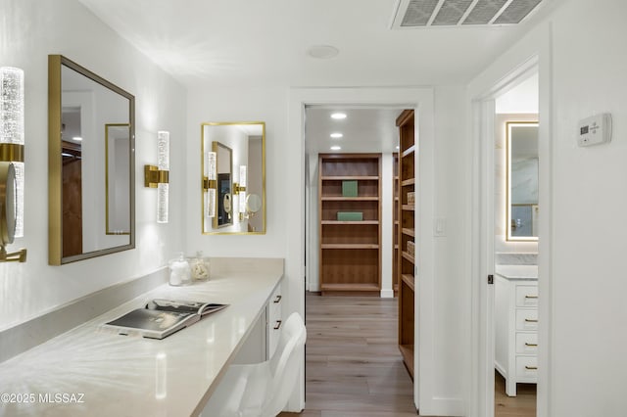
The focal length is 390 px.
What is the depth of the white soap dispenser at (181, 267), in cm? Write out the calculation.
Opposite edges: (180, 253), (180, 285)
Real size ≈ 18.9 cm
Size in pixels = 285 − 253 = 32 px
Depth = focal length × real size ÷ size in pixels = 390 × 18.9 ÷ 32 = 230.3 cm
